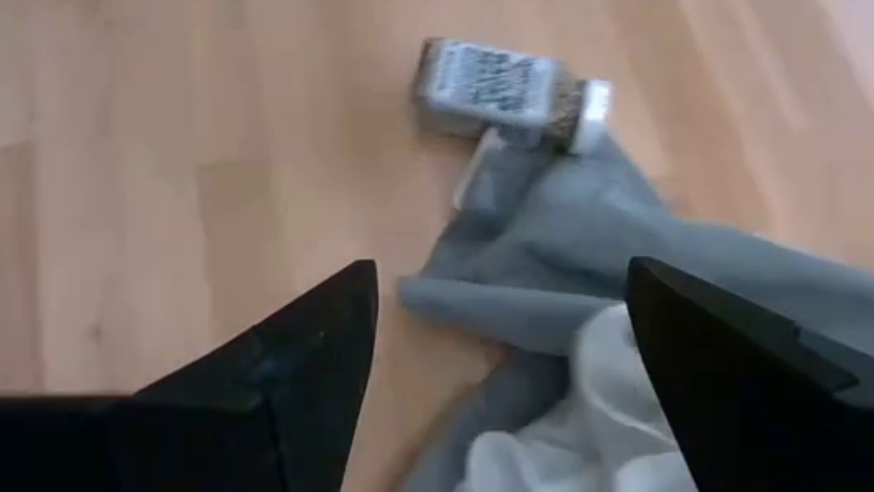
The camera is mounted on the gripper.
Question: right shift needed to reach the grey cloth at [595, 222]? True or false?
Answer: true

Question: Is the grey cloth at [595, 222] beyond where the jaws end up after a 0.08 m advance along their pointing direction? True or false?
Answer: true

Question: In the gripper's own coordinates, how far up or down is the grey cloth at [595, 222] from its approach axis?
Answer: 0.042 m down

